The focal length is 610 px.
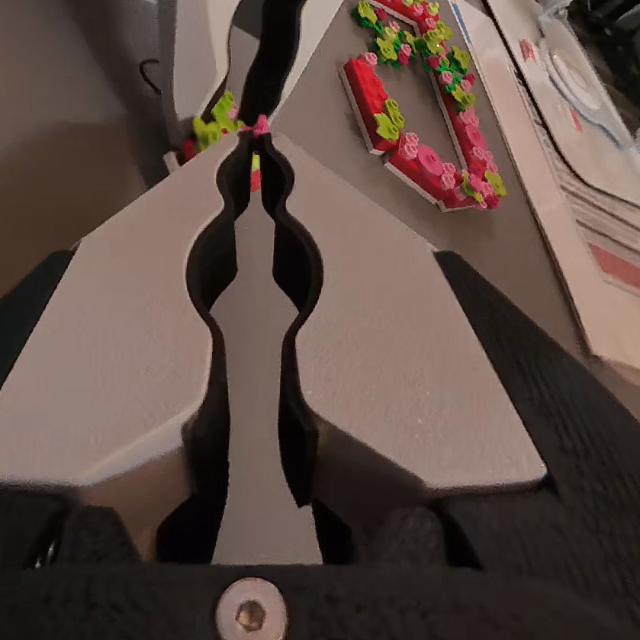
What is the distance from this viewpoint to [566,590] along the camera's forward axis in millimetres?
64

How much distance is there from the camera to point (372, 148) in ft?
0.886

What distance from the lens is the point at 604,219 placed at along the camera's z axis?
16.84 inches

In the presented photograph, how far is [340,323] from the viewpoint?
86 millimetres

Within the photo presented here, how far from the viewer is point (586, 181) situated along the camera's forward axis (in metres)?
0.432

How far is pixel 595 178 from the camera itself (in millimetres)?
446
